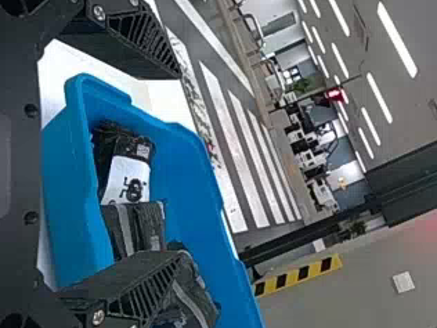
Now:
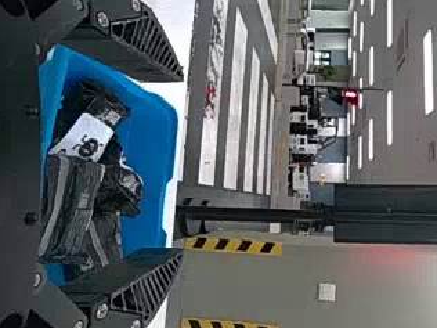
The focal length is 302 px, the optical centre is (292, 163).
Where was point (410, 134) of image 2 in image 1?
[406, 103]
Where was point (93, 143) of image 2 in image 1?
[136, 183]
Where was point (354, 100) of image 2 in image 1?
[339, 97]
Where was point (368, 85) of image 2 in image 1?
[345, 78]
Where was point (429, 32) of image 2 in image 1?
[380, 4]
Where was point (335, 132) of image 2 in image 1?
[334, 135]
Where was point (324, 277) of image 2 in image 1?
[393, 269]
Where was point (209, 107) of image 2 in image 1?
[213, 158]
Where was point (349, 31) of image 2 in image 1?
[305, 40]
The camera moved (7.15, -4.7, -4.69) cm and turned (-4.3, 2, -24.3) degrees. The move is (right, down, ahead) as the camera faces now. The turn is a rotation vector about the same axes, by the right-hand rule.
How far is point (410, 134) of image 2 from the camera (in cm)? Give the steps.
In image 1: (406, 103)
Lens distortion: small
With the camera's turn undone = (406, 103) rotated by (4.3, -2, 24.3) degrees = (415, 131)
Shift in x = 415 − 410 = 5 px, too small to triangulate
Estimated depth ≈ 537.1 cm
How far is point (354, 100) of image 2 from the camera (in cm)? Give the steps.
In image 1: (339, 97)
Lens distortion: small
With the camera's turn undone = (339, 97) rotated by (4.3, -2, 24.3) degrees = (357, 97)
Shift in x = 357 − 354 = 3 px, too small to triangulate
Estimated depth ≈ 788.8 cm
